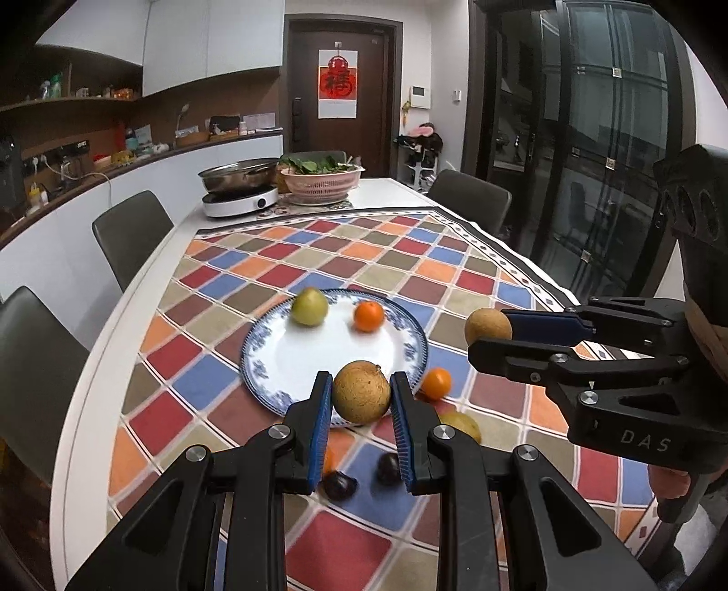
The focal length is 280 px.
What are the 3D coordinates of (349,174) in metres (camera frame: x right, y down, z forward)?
(-0.033, -0.394, 0.751)

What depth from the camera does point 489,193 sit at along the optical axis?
2.474 ft

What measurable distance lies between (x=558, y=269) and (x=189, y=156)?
244.6cm

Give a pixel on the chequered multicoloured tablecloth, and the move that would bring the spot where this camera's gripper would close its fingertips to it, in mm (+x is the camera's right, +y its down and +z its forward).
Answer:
[255,272], offset (-194, -101, 355)

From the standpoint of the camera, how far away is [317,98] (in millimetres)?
1844

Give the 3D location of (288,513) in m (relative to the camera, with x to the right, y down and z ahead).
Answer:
(-0.060, 0.168, 0.180)

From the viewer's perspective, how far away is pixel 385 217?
732mm

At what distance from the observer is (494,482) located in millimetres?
61

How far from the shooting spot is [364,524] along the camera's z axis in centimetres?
17.6

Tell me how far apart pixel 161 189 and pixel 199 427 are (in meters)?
1.965

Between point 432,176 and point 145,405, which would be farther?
point 432,176

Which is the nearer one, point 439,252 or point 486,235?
point 439,252

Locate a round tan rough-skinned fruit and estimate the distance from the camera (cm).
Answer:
[362,392], 10.6 cm

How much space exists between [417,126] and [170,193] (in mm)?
2063

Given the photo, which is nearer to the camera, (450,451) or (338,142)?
(450,451)

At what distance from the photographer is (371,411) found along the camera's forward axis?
0.346 ft

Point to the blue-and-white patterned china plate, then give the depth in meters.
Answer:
(318, 358), 0.320 meters

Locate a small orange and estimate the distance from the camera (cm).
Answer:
(368, 316), 34.4 cm

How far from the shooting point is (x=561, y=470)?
19.3cm

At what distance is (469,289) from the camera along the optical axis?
454 mm

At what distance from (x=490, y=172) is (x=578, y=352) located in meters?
1.904

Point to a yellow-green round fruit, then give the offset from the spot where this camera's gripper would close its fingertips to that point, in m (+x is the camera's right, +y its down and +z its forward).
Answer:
[309,307], offset (-0.063, -0.037, 0.210)
